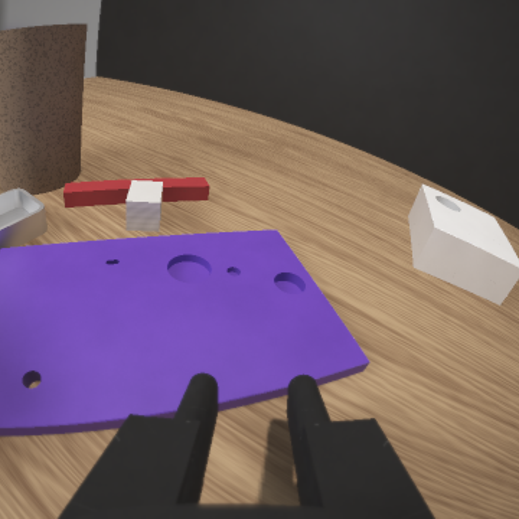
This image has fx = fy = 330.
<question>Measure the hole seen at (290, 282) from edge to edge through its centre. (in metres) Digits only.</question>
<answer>0.021</answer>
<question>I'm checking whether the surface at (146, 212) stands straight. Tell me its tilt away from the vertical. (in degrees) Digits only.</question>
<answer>0</answer>
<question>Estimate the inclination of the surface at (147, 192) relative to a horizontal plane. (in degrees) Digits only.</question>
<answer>0</answer>
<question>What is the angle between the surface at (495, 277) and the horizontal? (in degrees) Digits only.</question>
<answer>90</answer>
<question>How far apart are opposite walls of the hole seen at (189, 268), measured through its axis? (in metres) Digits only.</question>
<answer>0.028</answer>
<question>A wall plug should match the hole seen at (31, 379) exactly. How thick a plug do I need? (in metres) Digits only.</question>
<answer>0.010</answer>
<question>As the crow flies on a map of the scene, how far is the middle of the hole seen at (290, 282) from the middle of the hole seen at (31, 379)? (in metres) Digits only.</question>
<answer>0.157</answer>
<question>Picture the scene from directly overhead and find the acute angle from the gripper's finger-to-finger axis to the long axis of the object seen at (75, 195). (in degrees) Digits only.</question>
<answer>22</answer>
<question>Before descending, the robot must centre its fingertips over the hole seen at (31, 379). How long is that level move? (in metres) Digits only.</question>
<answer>0.097</answer>
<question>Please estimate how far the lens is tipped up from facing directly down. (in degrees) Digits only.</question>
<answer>54</answer>
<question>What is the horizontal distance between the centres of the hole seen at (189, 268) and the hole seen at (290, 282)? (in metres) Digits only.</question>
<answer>0.064</answer>
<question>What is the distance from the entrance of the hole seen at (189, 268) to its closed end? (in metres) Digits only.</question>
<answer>0.006</answer>
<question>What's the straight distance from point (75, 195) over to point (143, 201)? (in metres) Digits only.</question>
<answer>0.070</answer>
